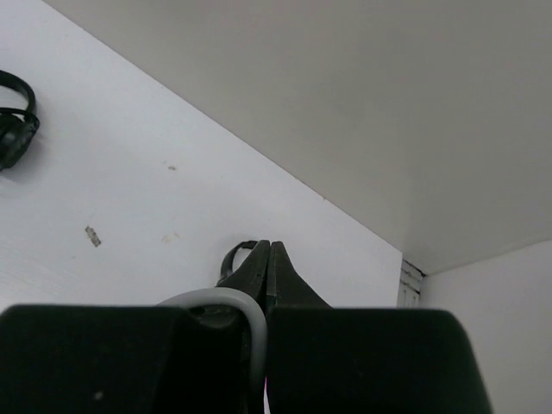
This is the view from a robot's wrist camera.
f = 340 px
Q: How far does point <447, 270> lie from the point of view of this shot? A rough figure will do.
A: 0.77 m.
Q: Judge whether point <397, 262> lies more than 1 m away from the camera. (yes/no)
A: No.
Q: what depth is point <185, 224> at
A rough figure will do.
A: 0.54 m.
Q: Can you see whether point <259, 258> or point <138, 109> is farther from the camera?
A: Point <138, 109>.
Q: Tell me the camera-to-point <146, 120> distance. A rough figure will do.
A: 0.58 m.
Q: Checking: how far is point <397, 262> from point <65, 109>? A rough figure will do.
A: 0.70 m.
